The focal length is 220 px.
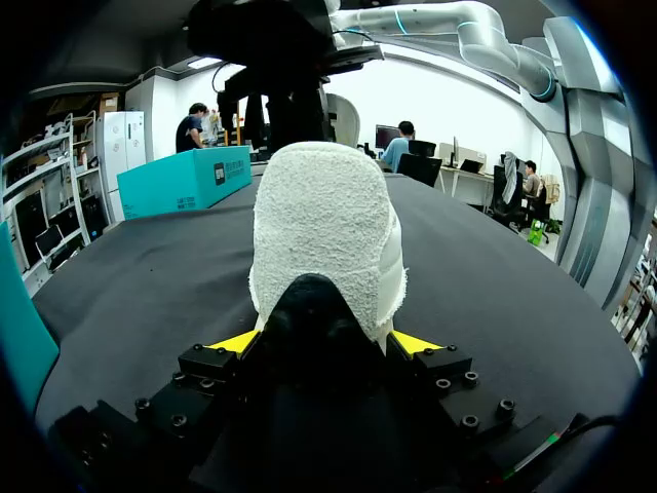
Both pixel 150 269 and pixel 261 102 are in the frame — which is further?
pixel 261 102

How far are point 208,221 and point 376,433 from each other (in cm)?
39.3

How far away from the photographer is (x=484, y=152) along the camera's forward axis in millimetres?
2745

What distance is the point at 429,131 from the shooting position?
2.705 metres

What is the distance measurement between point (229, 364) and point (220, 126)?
366.0 centimetres

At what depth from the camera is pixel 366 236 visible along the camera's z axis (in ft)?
0.259

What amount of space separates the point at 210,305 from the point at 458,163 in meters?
3.604

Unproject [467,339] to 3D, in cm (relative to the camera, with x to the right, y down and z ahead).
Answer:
(10.3, 6.4, 12.5)

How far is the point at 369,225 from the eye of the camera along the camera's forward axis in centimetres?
7.9

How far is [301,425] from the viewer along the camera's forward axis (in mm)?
81

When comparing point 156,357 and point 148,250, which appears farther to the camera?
point 148,250

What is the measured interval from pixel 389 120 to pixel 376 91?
0.493 meters

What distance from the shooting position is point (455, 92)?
7.701 ft

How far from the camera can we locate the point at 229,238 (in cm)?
28.1

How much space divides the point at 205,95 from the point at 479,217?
3864mm

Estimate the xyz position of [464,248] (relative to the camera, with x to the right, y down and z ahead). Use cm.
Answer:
(19.2, -0.5, 25.8)

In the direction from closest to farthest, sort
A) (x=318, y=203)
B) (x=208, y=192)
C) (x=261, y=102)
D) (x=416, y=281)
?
(x=318, y=203) → (x=416, y=281) → (x=208, y=192) → (x=261, y=102)

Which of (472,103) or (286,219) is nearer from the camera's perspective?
(286,219)

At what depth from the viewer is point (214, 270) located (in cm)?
20.7

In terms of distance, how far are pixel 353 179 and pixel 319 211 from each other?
0.061ft

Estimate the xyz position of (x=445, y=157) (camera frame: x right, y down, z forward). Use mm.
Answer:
(1849, -1472, 2796)

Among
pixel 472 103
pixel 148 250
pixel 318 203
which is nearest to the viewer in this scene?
pixel 318 203

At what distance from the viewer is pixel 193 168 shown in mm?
367
